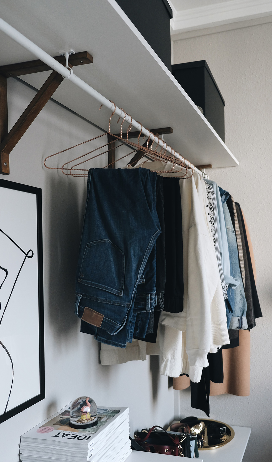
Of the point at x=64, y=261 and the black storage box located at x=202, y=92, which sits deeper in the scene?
The black storage box located at x=202, y=92 is the more distant one.
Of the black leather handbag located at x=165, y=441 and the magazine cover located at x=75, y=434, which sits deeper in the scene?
The black leather handbag is the more distant one.
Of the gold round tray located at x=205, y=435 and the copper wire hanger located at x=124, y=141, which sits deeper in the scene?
The gold round tray is the more distant one.
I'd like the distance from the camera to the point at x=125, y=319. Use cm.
That's 165 centimetres.
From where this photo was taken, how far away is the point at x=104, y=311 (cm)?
I'd say 166 centimetres.
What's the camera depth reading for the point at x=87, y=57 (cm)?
155 centimetres or so.
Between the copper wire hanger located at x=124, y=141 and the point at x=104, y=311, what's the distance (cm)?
Estimated: 62 centimetres.
